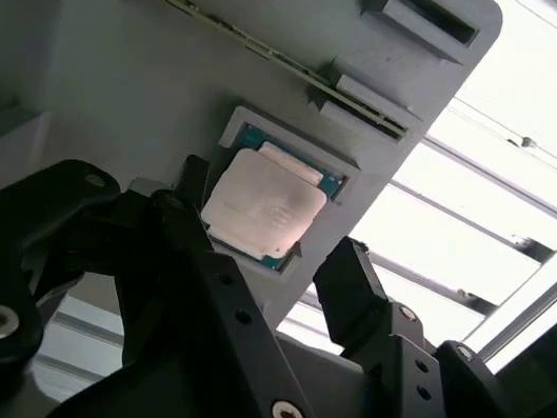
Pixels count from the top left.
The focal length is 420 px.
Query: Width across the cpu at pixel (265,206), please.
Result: ~4.3 cm.
